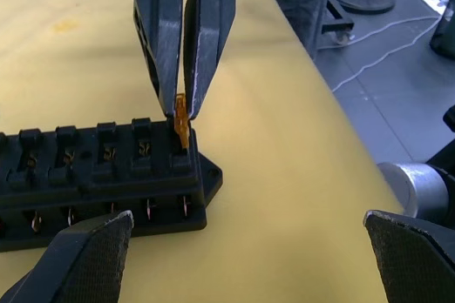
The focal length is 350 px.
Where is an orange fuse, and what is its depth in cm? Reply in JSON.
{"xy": [179, 122], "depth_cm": 12.9}
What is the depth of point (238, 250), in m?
0.136
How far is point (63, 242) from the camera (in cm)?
7.4
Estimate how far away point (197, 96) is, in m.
0.130
